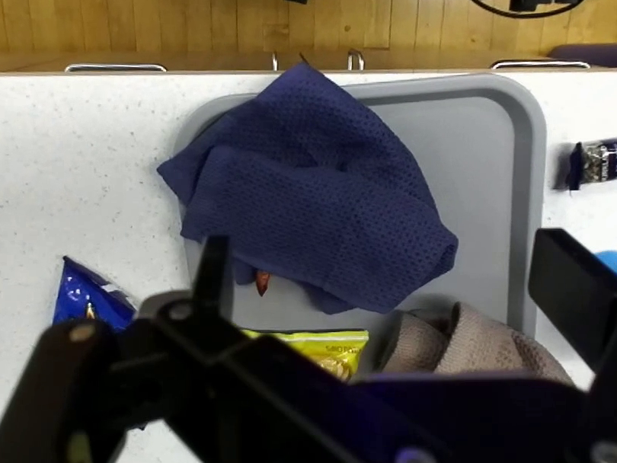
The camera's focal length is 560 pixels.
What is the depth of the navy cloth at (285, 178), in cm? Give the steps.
Actual size ≈ 19.5 cm
Endpoints: (235, 107), (378, 311)
Apparent size = √((378 − 235)² + (311 − 107)²) = 249 px
Distance = focal length × actual size / apparent size = 560 × 19.5 / 249 = 43.9 cm
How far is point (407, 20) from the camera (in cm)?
130.2
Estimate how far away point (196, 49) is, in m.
1.302
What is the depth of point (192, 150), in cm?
44.8
